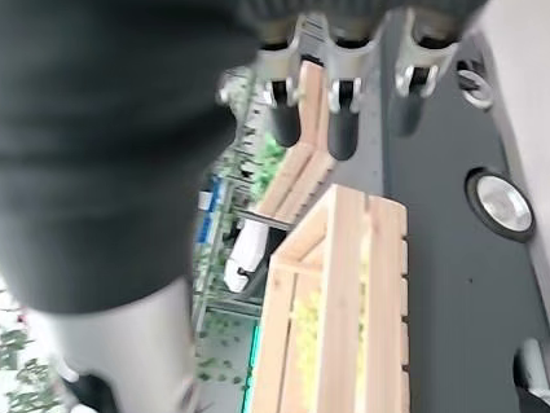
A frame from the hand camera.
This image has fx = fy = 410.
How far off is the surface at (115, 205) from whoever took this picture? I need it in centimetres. 6.5 cm
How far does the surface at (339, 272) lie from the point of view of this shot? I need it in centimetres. 50.1 cm
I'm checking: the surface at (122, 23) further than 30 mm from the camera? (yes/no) yes
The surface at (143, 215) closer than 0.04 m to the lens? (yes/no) no
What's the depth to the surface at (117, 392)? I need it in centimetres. 7.6 cm
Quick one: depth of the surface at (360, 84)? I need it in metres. 0.173 m
